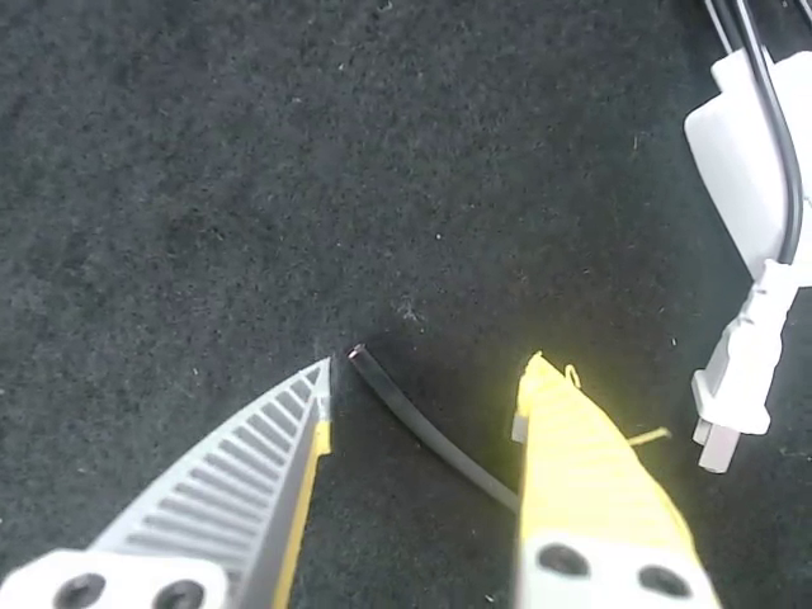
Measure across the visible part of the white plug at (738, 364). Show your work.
Real span ≈ 4.7 cm
Edges: (716, 472), (757, 276)
Span in pixels = √((757 - 716)² + (472 - 276)²) = 200 px
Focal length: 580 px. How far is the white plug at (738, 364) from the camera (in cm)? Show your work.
Depth = focal length · real span / span in pixels = 580 · 4.7 / 200 = 13.6 cm
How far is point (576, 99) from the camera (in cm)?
13.5
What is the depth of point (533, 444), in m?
0.10
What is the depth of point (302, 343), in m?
0.13
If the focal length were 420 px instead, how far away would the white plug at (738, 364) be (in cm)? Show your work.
Depth = focal length · real span / span in pixels = 420 · 4.7 / 200 = 9.9 cm
